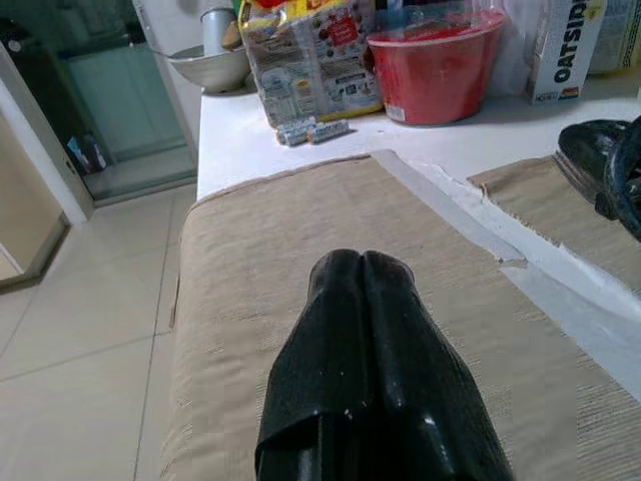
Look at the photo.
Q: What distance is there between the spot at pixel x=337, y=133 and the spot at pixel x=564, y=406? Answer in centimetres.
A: Somewhere around 34.9 centimetres.
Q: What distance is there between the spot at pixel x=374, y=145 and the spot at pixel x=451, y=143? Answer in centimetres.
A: Somewhere around 7.5 centimetres.
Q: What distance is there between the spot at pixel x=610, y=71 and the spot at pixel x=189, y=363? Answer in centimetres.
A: Somewhere around 51.9 centimetres.
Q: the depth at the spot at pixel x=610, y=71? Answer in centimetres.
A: About 44.4 centimetres.
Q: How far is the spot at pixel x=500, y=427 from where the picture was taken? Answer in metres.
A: It's about 0.154 metres away.
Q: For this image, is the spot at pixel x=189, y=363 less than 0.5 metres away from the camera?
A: Yes.
